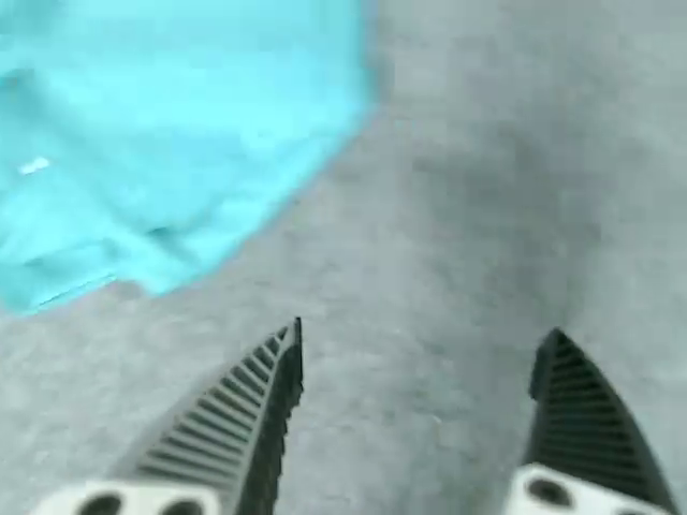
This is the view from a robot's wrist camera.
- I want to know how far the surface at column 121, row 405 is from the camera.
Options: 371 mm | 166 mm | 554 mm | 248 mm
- 248 mm
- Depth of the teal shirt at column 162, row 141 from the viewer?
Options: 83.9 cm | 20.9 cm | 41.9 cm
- 20.9 cm
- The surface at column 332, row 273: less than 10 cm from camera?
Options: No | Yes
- No
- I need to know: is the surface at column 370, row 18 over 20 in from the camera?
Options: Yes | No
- No
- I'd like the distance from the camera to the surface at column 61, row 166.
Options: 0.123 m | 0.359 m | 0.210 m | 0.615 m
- 0.210 m
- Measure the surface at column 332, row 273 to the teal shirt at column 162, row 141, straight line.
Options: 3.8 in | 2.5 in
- 3.8 in
